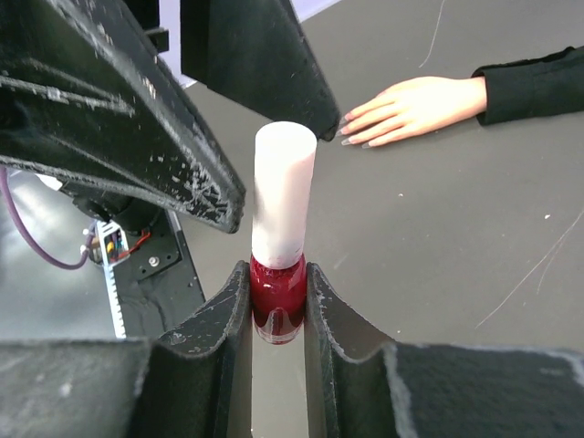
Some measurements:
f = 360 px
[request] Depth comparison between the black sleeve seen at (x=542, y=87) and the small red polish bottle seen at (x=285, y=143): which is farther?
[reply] black sleeve
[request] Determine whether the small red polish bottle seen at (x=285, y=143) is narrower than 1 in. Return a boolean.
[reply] True
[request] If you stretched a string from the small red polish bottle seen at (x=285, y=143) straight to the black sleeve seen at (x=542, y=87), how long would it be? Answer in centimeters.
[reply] 47.4
